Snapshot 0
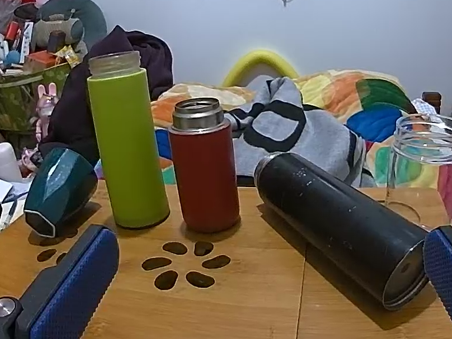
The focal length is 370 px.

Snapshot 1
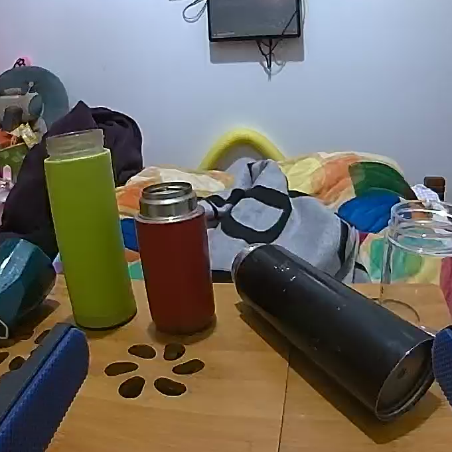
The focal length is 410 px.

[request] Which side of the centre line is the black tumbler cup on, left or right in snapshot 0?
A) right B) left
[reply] A
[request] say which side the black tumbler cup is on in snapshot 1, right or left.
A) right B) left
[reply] A
